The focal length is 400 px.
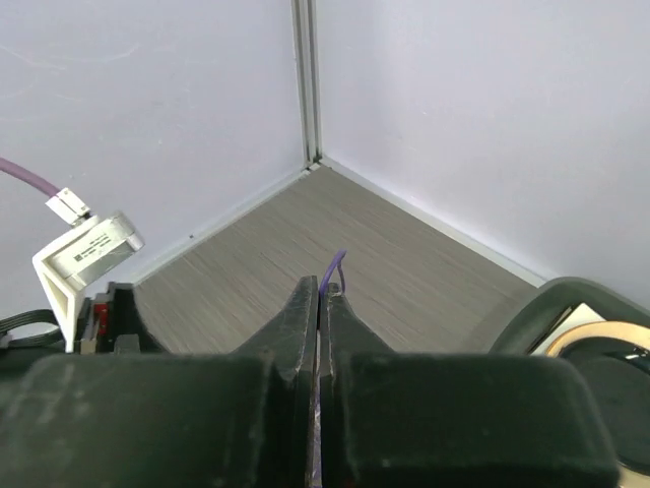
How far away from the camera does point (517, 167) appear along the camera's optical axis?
554mm

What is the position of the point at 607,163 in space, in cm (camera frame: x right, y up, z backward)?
(33.5, 9.6, -46.9)

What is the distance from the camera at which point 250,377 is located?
35mm

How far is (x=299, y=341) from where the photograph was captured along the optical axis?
87 mm

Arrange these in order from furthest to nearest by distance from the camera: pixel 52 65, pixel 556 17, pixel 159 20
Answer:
pixel 159 20 → pixel 52 65 → pixel 556 17

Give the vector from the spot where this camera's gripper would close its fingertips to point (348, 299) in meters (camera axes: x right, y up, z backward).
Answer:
(0.036, -0.066, -0.448)

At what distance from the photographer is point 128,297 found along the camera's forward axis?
28.8 centimetres

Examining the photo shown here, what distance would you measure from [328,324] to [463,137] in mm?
563

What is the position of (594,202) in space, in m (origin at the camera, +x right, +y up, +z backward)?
(0.344, 0.052, -0.505)

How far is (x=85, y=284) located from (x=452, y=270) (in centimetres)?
53.0

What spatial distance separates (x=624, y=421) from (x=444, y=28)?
0.508 m

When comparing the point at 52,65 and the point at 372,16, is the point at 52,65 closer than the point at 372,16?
Yes

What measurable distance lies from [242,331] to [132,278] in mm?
239

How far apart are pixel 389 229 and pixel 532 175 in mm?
240

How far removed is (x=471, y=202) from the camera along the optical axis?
64.7cm

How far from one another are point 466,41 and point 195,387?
0.582m

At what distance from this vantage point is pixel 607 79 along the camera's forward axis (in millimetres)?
425

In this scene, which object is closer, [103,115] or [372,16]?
[103,115]

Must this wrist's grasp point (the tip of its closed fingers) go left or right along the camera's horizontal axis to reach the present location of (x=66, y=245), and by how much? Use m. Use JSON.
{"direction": "left", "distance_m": 0.131}

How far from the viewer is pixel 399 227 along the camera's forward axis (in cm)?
69.4

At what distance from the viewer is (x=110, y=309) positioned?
25.4 cm

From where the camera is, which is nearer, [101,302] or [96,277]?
[96,277]

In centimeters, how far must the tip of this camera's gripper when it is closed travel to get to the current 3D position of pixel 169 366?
11.6

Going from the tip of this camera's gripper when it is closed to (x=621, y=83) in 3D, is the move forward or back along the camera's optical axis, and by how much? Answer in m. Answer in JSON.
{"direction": "forward", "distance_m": 0.270}

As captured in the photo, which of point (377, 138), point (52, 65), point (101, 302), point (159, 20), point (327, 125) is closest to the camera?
point (101, 302)

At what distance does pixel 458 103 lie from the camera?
1.861 ft

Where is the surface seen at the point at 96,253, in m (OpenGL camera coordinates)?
(-0.122, -0.005, -0.210)
